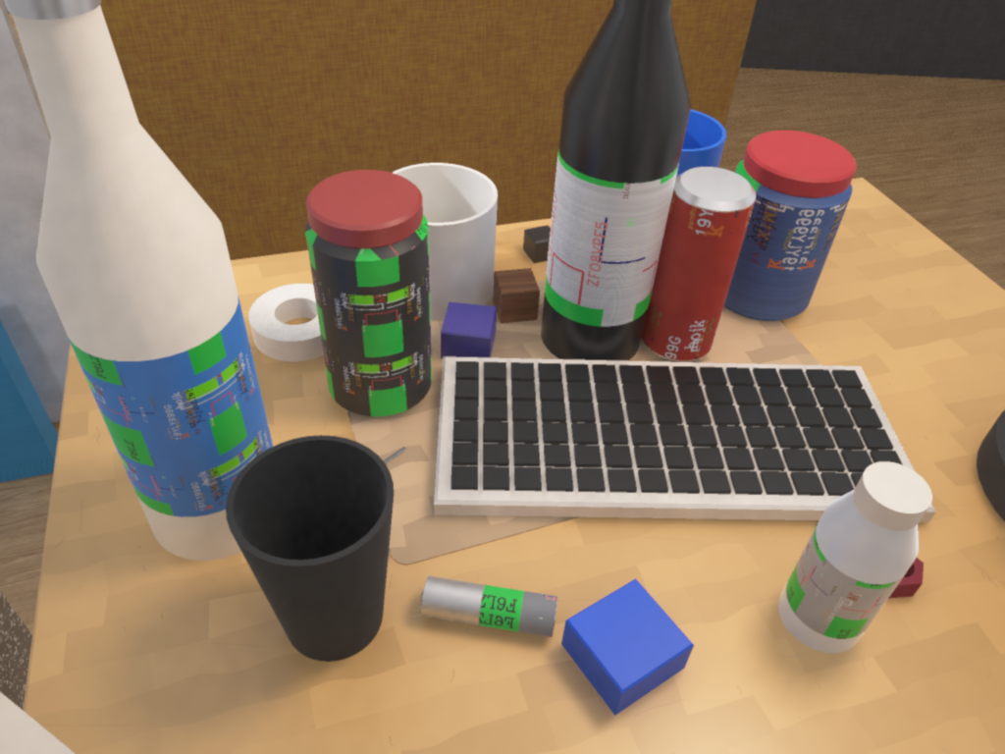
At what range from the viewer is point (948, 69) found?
11.154ft

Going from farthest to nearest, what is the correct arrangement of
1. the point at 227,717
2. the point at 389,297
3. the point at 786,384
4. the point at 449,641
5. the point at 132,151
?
the point at 786,384 > the point at 389,297 > the point at 449,641 > the point at 227,717 > the point at 132,151

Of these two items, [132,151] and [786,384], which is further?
[786,384]

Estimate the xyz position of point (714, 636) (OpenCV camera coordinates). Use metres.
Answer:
(0.113, 0.139, 0.421)

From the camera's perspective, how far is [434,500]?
0.464 m

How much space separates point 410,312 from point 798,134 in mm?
329

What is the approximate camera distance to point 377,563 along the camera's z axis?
35.8cm

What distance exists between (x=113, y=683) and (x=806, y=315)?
537 mm

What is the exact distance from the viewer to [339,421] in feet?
1.720

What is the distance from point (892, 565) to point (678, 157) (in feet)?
0.854

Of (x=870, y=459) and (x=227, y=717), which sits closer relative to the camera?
(x=227, y=717)

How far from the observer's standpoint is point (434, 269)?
1.877 ft

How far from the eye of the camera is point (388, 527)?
0.354 metres

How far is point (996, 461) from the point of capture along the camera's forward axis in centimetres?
48.9

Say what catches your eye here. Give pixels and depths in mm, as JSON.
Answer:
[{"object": "jar", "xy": [371, 290], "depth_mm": 450}]

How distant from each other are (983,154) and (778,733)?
3.156m

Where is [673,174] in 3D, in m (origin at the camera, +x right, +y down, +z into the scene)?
(0.105, -0.125, 0.485)

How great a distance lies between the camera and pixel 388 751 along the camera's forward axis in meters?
0.371
